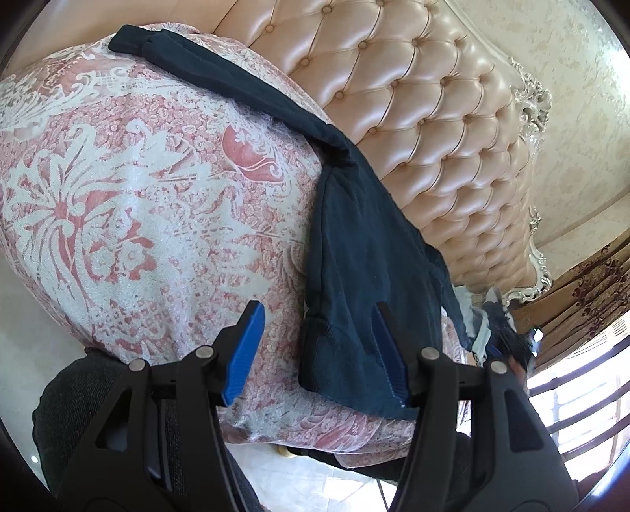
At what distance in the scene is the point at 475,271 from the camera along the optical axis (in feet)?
3.321

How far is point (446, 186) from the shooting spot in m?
0.690

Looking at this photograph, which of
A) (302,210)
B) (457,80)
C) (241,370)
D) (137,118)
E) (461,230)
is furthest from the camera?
(461,230)

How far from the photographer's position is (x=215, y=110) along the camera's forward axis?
0.606 feet

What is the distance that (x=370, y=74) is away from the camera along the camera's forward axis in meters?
0.481

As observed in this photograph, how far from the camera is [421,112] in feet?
1.772

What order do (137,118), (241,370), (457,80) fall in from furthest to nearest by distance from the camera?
(457,80) > (137,118) > (241,370)

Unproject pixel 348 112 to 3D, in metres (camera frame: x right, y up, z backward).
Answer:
(0.084, 0.357, -0.561)

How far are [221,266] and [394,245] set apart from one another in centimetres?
30.8

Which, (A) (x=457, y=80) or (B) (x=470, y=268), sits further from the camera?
(B) (x=470, y=268)

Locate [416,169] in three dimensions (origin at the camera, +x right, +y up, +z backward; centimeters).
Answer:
(30.0, 23.9, -66.0)

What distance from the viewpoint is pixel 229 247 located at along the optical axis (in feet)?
0.496

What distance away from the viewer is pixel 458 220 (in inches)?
31.63

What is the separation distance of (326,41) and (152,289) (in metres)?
0.621

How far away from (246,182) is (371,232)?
17.9cm

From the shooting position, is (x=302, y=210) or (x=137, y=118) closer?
(x=137, y=118)

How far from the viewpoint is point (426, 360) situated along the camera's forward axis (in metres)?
0.072

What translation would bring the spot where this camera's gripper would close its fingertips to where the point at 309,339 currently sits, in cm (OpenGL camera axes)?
(-0.5, -2.6, -2.5)

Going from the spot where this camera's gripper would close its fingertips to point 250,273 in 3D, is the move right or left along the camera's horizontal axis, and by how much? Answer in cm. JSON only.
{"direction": "left", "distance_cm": 4.4}

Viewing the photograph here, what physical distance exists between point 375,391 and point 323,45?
2.202 ft

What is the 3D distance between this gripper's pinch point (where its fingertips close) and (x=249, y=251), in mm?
65

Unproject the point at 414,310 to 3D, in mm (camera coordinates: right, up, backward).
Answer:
(162, -100, -368)

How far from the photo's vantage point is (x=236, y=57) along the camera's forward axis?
295 millimetres

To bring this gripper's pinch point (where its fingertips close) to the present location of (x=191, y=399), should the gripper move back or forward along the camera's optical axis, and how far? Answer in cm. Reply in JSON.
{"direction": "back", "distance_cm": 7.7}

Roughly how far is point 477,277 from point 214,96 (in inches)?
50.68

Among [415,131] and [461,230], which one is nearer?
[415,131]

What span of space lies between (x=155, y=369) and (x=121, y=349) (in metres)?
0.036
